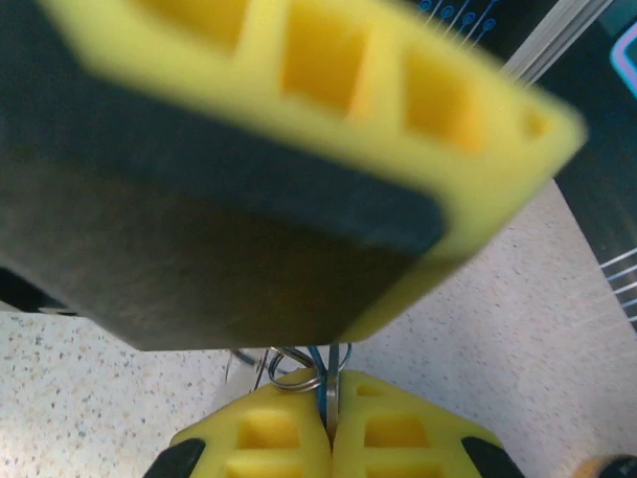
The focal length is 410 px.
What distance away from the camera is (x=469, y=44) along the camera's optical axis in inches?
23.63

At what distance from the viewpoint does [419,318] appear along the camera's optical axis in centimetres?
38.6

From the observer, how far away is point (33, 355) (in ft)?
0.87

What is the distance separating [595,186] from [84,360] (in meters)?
0.62

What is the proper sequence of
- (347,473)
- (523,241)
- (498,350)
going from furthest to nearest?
(523,241), (498,350), (347,473)

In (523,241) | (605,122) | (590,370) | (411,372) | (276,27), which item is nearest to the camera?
(276,27)

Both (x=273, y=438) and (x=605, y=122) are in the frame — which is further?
(x=605, y=122)

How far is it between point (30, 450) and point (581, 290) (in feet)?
1.82

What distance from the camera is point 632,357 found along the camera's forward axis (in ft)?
1.52

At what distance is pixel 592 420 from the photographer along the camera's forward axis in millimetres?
397

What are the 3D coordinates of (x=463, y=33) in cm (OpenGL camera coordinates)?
(20.9, 29.4, -58.1)

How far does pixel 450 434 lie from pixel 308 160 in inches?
2.08

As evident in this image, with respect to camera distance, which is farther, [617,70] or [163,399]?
[617,70]

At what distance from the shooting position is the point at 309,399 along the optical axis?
0.08 metres

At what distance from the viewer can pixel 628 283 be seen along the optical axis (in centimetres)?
49.9

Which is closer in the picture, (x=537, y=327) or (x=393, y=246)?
(x=393, y=246)

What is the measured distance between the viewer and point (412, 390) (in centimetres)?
34.5

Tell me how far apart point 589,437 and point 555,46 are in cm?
52.0

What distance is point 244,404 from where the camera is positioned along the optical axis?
0.07m

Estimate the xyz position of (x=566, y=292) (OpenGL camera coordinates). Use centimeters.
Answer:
(29.6, -6.4, -47.9)

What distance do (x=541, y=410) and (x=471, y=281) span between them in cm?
13.8

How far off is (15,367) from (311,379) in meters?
0.26

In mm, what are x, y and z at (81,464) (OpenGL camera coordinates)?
(-142, -136, -245)
